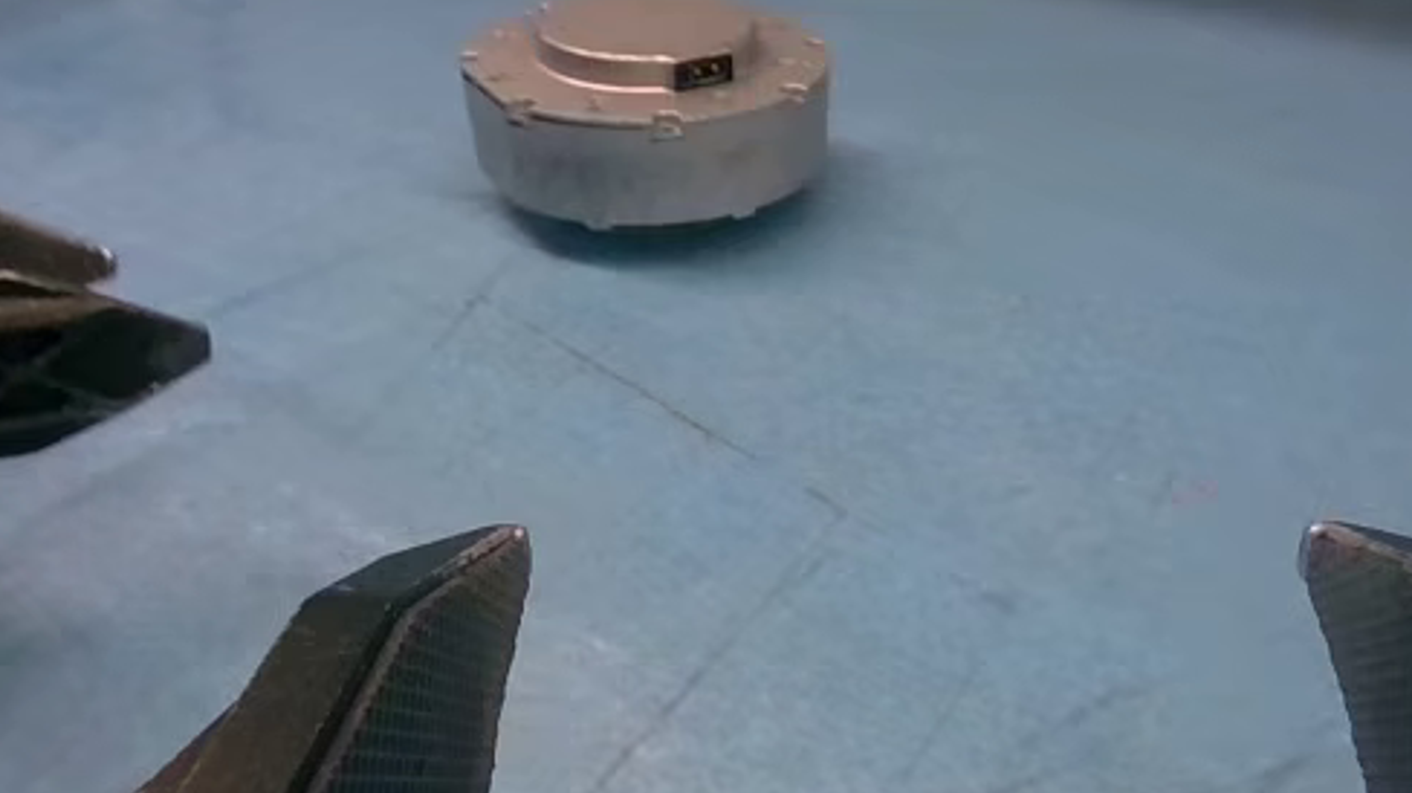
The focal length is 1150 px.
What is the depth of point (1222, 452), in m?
0.25
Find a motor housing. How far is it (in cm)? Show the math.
Position in the image: (646, 157)
Endpoints: (467, 111), (828, 111)
Span in the image = 828 − 467 = 361 px
Physical span ≈ 9.7 cm
Depth = focal length × physical span / span in the image = 1150 × 9.7 / 361 = 30.9 cm
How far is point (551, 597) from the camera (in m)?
0.21
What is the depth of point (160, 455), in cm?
24.1
